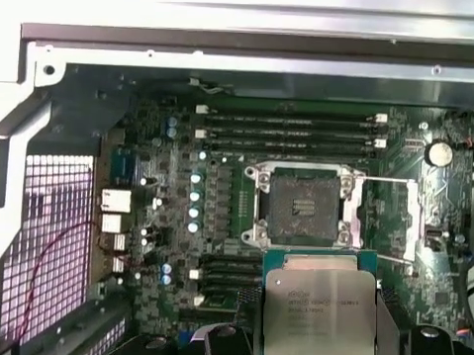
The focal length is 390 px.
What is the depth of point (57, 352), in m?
0.242
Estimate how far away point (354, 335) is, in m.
0.149
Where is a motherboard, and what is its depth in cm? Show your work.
Pixel: (235, 178)
Endpoints: (133, 214), (468, 225)
Size in pixels = sqrt((468 - 133)**2 + (225 - 214)**2) = 335 px
True size ~ 28.5 cm
Depth = focal length * true size / size in pixels = 390 * 28.5 / 335 = 33.2 cm
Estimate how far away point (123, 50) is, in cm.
18.9
